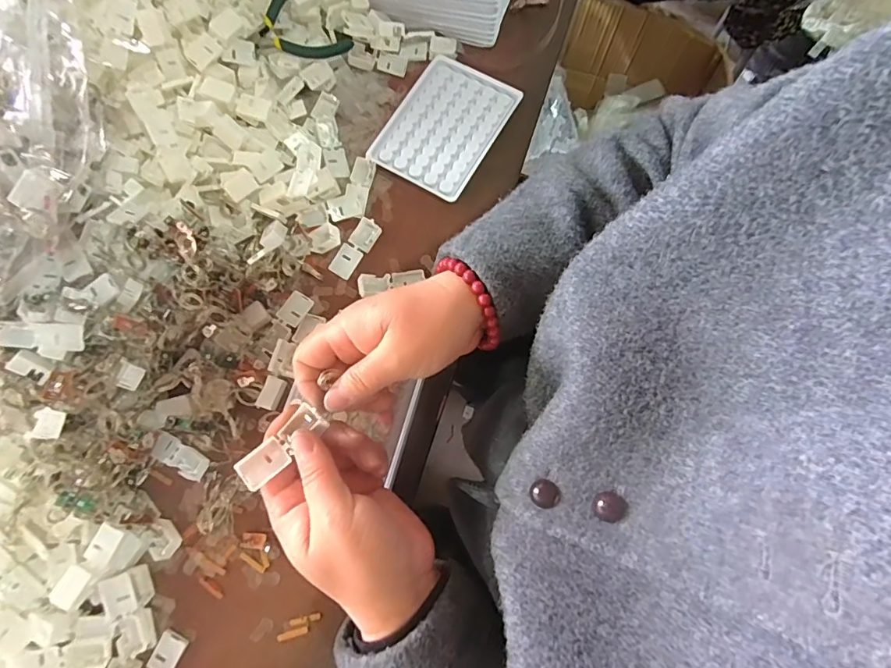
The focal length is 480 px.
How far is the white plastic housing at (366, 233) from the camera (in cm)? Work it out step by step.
Edges: (374, 220), (356, 248)
True size ~ 2.8 cm
Apparent size = sqrt((374 - 356)**2 + (248 - 220)**2) = 33 px
Depth = focal length * true size / apparent size = 480 * 2.8 / 33 = 40.7 cm
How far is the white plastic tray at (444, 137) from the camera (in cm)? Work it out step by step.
Edges: (478, 71), (408, 181)
True size ~ 12.0 cm
Apparent size = sqrt((478 - 408)**2 + (181 - 71)**2) = 130 px
Depth = focal length * true size / apparent size = 480 * 12.0 / 130 = 44.3 cm
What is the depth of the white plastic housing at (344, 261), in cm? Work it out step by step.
Edges: (356, 247), (337, 275)
True size ~ 2.9 cm
Apparent size = sqrt((356 - 337)**2 + (275 - 247)**2) = 34 px
Depth = focal length * true size / apparent size = 480 * 2.9 / 34 = 40.9 cm
